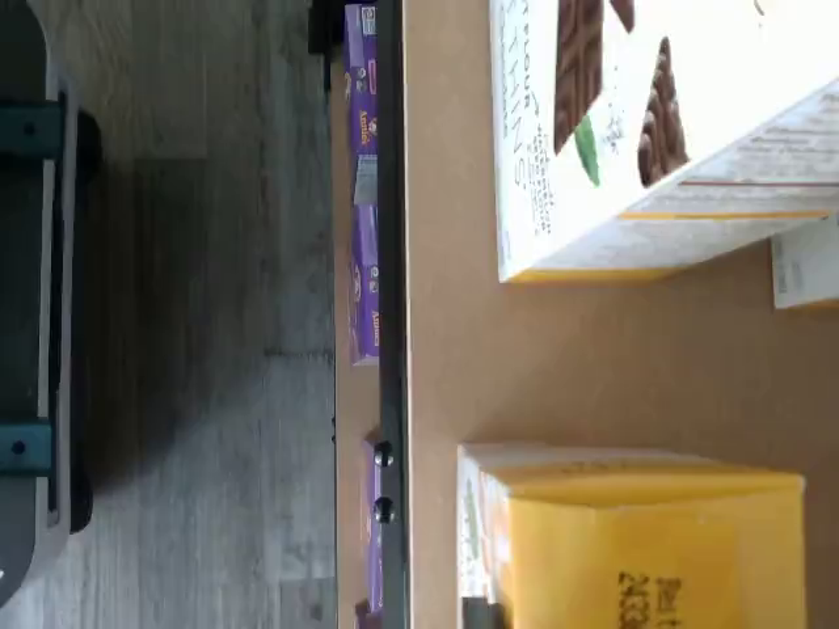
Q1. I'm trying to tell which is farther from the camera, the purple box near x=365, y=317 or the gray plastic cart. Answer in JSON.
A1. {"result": "purple box"}

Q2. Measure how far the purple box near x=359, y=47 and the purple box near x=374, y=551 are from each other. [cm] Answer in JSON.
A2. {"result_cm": 45.0}

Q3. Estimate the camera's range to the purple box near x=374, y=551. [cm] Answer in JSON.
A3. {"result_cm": 69.0}

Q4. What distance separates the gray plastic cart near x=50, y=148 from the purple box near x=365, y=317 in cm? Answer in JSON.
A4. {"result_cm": 28.2}

